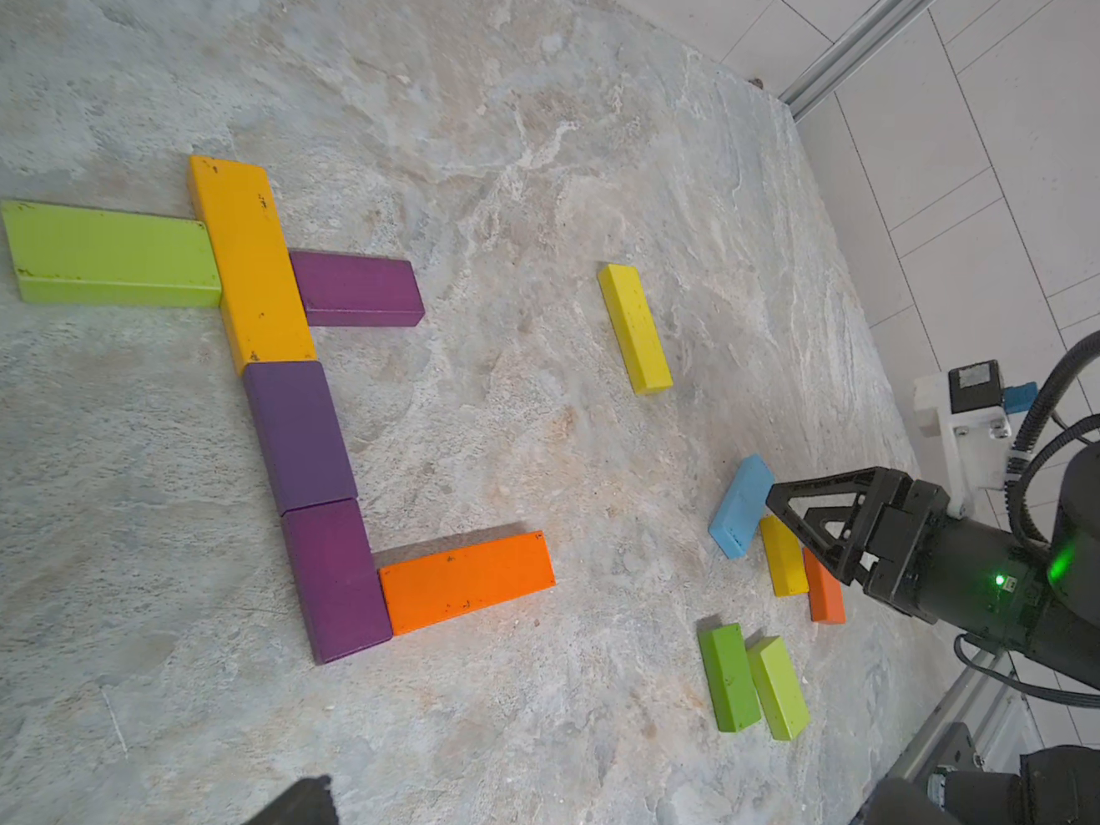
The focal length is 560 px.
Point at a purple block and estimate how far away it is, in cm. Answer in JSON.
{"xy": [346, 626], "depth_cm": 22.2}
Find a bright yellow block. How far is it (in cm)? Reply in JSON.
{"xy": [786, 556], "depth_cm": 43.1}
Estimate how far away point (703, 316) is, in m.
0.47
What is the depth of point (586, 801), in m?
0.28
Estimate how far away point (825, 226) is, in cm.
70.9
